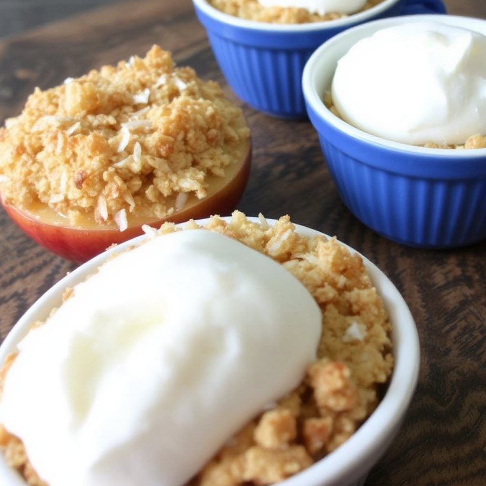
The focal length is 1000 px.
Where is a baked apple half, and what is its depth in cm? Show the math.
Pixel: (111, 234)
Endpoints: (30, 236), (244, 188)
Span in the image = sqrt((244 - 30)^2 + (236 - 188)^2) = 219 px
Actual span ≈ 7.7 cm
Distance from the camera = focal length * actual span / span in the image = 1000 * 7.7 / 219 = 35.2 cm
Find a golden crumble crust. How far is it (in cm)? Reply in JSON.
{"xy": [251, 10], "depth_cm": 42.3}
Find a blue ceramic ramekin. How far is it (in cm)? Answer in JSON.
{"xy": [290, 46], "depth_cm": 41.1}
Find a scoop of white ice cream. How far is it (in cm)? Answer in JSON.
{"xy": [428, 84], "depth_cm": 34.6}
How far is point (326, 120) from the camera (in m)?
0.358
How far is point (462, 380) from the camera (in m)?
0.332
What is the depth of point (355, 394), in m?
0.267
